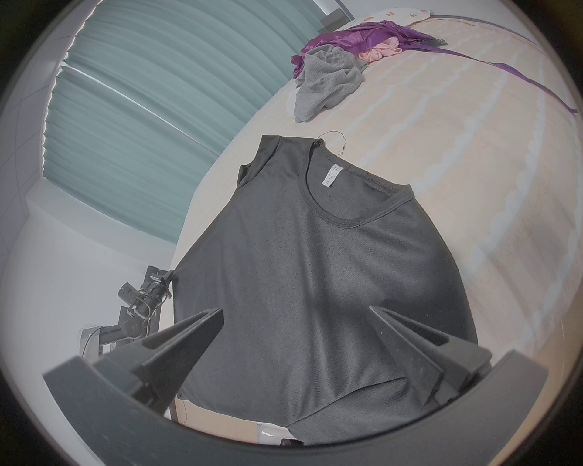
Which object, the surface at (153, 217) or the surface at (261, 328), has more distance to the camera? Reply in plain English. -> Comparing how far the surface at (153, 217) and the surface at (261, 328) are from the camera, the farther is the surface at (153, 217).
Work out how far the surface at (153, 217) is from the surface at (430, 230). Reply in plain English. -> distance from the surface at (153, 217) to the surface at (430, 230) is roughly 261.5 cm
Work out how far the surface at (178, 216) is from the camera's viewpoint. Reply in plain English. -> The range from the camera to the surface at (178, 216) is 186.7 cm.
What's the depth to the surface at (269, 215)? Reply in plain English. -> In camera coordinates, the surface at (269, 215) has a depth of 25.1 cm.
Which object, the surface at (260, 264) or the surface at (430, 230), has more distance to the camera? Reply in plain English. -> Comparing the surface at (260, 264) with the surface at (430, 230), the object at greater depth is the surface at (260, 264).
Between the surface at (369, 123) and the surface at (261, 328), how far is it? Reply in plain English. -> The estimated distance from the surface at (369, 123) to the surface at (261, 328) is 31.7 cm.
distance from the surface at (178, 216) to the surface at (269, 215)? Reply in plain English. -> The segment joining the surface at (178, 216) and the surface at (269, 215) has a length of 221.6 cm.
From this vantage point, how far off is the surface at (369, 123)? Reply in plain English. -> From the viewpoint of this photo, the surface at (369, 123) is 18.7 cm away.
